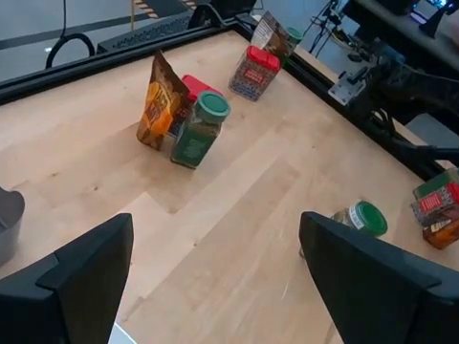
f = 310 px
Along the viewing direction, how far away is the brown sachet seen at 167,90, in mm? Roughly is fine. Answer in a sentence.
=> Looking through the camera, the brown sachet seen at 167,90 is about 378 mm away.
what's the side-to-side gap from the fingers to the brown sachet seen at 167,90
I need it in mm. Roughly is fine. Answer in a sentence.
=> Measured left/right from the fingertips, the brown sachet seen at 167,90 sits 31 mm to the left.
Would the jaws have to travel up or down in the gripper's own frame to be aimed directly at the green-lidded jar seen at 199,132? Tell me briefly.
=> Shift down.
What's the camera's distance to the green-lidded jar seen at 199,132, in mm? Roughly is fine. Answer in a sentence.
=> The depth of the green-lidded jar seen at 199,132 is 391 mm.
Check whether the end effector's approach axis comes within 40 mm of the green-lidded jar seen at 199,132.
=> Yep.
